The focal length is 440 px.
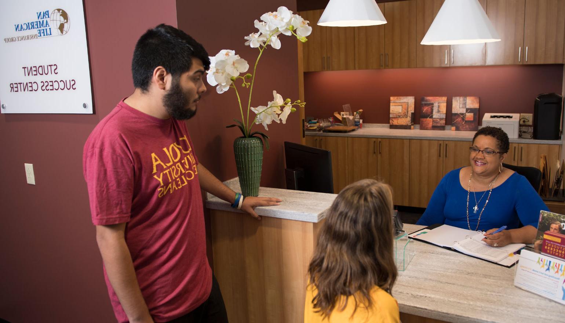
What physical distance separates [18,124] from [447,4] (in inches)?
92.6

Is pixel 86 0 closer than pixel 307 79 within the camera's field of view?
Yes

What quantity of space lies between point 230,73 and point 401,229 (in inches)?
40.5

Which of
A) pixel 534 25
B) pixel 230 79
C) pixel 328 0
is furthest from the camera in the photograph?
pixel 328 0

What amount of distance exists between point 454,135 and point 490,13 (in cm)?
134

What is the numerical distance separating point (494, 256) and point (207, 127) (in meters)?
1.44

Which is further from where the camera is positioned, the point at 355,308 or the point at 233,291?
the point at 233,291

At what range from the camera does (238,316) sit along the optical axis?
2.15 meters

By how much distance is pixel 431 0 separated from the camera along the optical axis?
4.95 meters

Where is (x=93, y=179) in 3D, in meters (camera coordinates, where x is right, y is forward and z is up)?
(-0.56, 1.31, -0.05)

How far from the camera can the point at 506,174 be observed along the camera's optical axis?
8.19ft

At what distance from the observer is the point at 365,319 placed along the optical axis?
123 cm

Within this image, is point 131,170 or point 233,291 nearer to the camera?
point 131,170

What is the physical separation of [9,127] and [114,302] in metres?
1.58

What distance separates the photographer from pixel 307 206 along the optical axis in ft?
6.23

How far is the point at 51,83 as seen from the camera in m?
2.28

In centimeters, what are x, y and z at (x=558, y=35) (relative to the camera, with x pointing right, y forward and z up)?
(278, 448, 127)

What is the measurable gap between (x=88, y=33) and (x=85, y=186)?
76 centimetres

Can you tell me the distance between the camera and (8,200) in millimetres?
2664

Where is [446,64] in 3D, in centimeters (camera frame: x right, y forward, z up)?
(185, 502, 110)

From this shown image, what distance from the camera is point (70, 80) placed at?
2.21 m

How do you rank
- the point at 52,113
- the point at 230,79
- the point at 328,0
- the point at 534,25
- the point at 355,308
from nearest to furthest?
1. the point at 355,308
2. the point at 230,79
3. the point at 52,113
4. the point at 534,25
5. the point at 328,0

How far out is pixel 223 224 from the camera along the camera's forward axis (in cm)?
209
